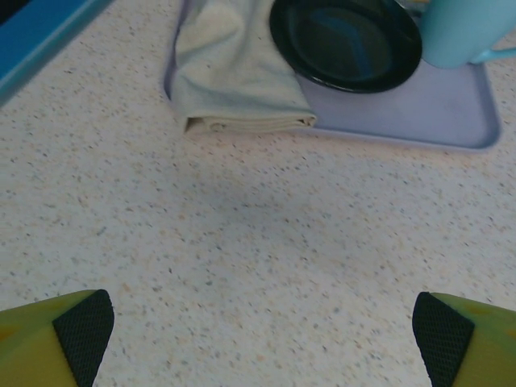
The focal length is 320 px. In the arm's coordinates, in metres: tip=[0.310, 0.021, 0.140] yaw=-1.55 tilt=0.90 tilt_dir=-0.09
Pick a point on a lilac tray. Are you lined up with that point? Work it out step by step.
Lilac tray: pixel (443, 109)
Where the gripper would land, going straight down: (236, 321)
Offset right in the image ≈ 0.193 m
Offset up in the image ≈ 0.191 m
Image right, in the arm's axes = (cos(yaw), sin(yaw)) = (cos(-1.55), sin(-1.55)) = (0.021, -1.000)
Image up, in the arm's axes = (-sin(yaw), cos(yaw)) = (1.000, 0.021)
Move = offset right * image right + offset up * image up = 0.193 * (0.021, -1.000) + 0.191 * (1.000, 0.021) = (0.195, -0.189) m
Goal = tip + move = (0.310, 0.021) + (0.195, -0.189) = (0.505, -0.168) m
Distance to move = sqrt(0.195^2 + (-0.189)^2) = 0.272 m
Lined up (within 0.02 m)? 0.272 >= 0.02, so no
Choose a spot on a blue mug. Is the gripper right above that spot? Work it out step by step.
Blue mug: pixel (459, 30)
Where the gripper would land, going straight down: (236, 321)
Offset right in the image ≈ 0.192 m
Offset up in the image ≈ 0.246 m
Image right, in the arm's axes = (cos(yaw), sin(yaw)) = (cos(-1.55), sin(-1.55)) = (0.021, -1.000)
Image up, in the arm's axes = (-sin(yaw), cos(yaw)) = (1.000, 0.021)
Move = offset right * image right + offset up * image up = 0.192 * (0.021, -1.000) + 0.246 * (1.000, 0.021) = (0.250, -0.187) m
Goal = tip + move = (0.310, 0.021) + (0.250, -0.187) = (0.560, -0.166) m
Distance to move = sqrt(0.250^2 + (-0.187)^2) = 0.312 m
Lined up (within 0.02 m)? 0.312 >= 0.02, so no
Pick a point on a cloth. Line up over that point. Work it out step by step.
Cloth: pixel (235, 84)
Where the gripper would land, going straight down: (236, 321)
Offset right in the image ≈ -0.008 m
Offset up in the image ≈ 0.176 m
Image right, in the arm's axes = (cos(yaw), sin(yaw)) = (cos(-1.55), sin(-1.55)) = (0.021, -1.000)
Image up, in the arm's axes = (-sin(yaw), cos(yaw)) = (1.000, 0.021)
Move = offset right * image right + offset up * image up = -0.008 * (0.021, -1.000) + 0.176 * (1.000, 0.021) = (0.176, 0.012) m
Goal = tip + move = (0.310, 0.021) + (0.176, 0.012) = (0.486, 0.033) m
Distance to move = sqrt(0.176^2 + 0.012^2) = 0.176 m
Lined up before the move (within 0.02 m)? 0.176 >= 0.02, so no
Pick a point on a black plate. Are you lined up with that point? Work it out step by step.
Black plate: pixel (355, 46)
Where the gripper would land, going straight down: (236, 321)
Offset right in the image ≈ 0.107 m
Offset up in the image ≈ 0.251 m
Image right, in the arm's axes = (cos(yaw), sin(yaw)) = (cos(-1.55), sin(-1.55)) = (0.021, -1.000)
Image up, in the arm's axes = (-sin(yaw), cos(yaw)) = (1.000, 0.021)
Move = offset right * image right + offset up * image up = 0.107 * (0.021, -1.000) + 0.251 * (1.000, 0.021) = (0.253, -0.102) m
Goal = tip + move = (0.310, 0.021) + (0.253, -0.102) = (0.563, -0.081) m
Distance to move = sqrt(0.253^2 + (-0.102)^2) = 0.273 m
Lined up (within 0.02 m)? 0.273 >= 0.02, so no
